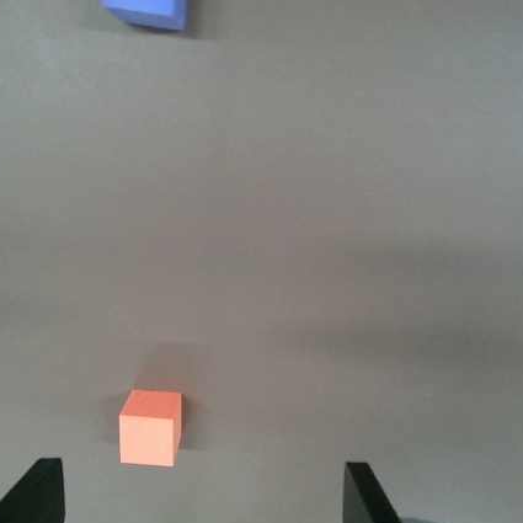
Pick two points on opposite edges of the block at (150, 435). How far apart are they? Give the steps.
Physical span ≈ 8.2 cm
Edge pixels: (150, 391), (150, 464)
Span in the image = 464 - 391 = 73 px
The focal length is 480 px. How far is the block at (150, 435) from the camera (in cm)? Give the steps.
Distance from the camera = focal length × physical span / span in the image = 480 × 8.2 / 73 = 53.9 cm
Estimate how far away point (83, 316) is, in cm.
54.8
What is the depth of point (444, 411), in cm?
57.5
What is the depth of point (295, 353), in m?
0.556
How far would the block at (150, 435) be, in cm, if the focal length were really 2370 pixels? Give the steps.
Distance from the camera = focal length × physical span / span in the image = 2370 × 8.2 / 73 = 266.2 cm
